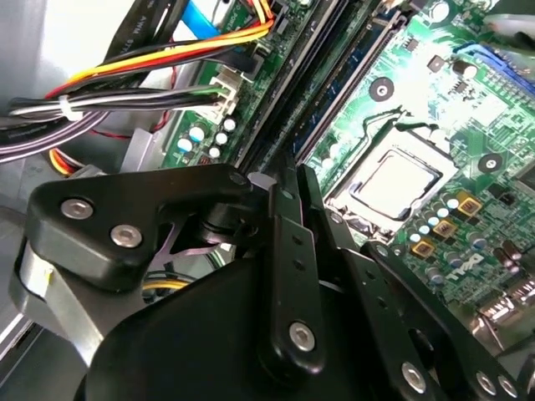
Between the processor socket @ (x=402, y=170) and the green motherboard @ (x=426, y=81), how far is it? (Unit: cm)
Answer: 5
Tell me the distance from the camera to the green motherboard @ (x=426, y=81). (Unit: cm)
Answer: 16
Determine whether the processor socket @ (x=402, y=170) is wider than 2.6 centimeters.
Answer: yes
